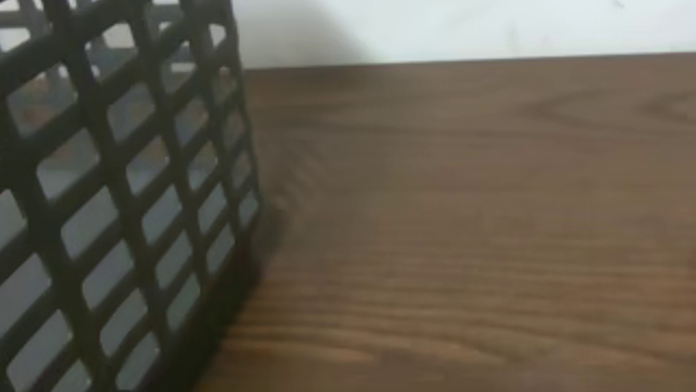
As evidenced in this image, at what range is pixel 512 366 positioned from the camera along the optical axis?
31.7 centimetres

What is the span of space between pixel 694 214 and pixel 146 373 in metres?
0.29

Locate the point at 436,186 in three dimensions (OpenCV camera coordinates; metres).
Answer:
(0.059, -0.006, 0.460)

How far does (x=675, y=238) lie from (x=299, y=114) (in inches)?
12.80

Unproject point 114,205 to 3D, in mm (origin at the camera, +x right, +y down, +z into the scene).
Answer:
(-82, 3, 276)

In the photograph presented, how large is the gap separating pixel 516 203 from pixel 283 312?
0.498 ft

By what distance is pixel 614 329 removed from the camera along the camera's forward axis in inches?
12.66

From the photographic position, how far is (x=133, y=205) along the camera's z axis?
0.28 metres

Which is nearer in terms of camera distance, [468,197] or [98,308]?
[98,308]

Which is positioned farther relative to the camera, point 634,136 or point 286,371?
point 634,136

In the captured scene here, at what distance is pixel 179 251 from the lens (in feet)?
1.04

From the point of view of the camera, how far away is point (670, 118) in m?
0.47

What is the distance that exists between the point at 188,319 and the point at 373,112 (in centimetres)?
28.2

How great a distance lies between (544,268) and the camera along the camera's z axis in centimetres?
36.9

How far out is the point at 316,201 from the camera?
1.552 feet

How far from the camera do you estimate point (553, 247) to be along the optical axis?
38.3cm

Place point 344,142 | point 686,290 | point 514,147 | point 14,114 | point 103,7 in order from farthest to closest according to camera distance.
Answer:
point 344,142
point 514,147
point 686,290
point 103,7
point 14,114

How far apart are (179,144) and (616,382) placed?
0.21 meters

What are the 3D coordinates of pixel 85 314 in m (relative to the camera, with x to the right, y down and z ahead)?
(-0.087, 0.040, 0.262)

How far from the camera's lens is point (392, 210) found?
1.462 feet

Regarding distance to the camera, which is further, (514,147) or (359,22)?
(359,22)

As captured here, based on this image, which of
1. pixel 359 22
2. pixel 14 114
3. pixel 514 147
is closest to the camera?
pixel 14 114

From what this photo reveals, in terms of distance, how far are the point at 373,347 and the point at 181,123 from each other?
0.14 m
